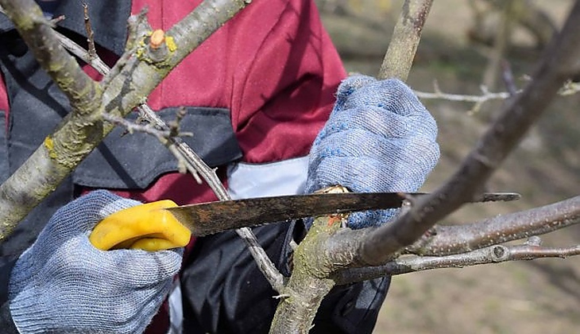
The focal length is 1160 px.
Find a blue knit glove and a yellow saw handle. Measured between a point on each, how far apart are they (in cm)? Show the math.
Blue knit glove: pixel (374, 144), depth: about 91.2 cm
Yellow saw handle: pixel (141, 229), depth: about 87.4 cm
Difference in the image plane: about 19.0 cm
Depth difference = 91.2 - 87.4 = 3.8 cm
Straight-line distance = sqrt(difference in the image plane^2 + depth difference^2) = sqrt(19.0^2 + 3.8^2) = 19.4 cm
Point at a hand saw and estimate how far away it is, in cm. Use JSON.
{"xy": [236, 215], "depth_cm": 85.9}
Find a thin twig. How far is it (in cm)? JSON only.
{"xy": [144, 128], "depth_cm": 72.1}
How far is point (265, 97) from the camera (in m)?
1.11
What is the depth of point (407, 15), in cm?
99.5
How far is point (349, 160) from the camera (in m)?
0.90
